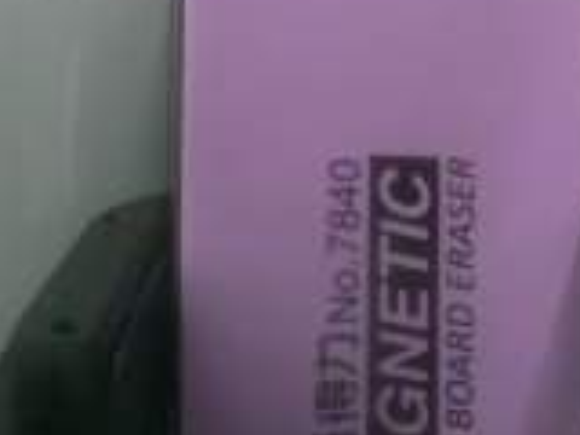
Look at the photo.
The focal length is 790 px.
The z-distance from the camera to the surface at (x=549, y=237) is 3.3 inches.
The distance of the purple magnetic whiteboard eraser at (x=382, y=262) from the surface at (x=487, y=114) is about 0.8 inches.
Taking depth into account, the surface at (x=440, y=244) and the surface at (x=549, y=237) are 0.5 inches apart.
The depth of the purple magnetic whiteboard eraser at (x=382, y=262) is 3.1 inches.
The distance from the camera to the surface at (x=389, y=367) is 3.1 inches.
Looking through the camera, the surface at (x=440, y=244) is about 3.2 inches away.
The camera sees the surface at (x=422, y=396) at a depth of 3.1 inches.
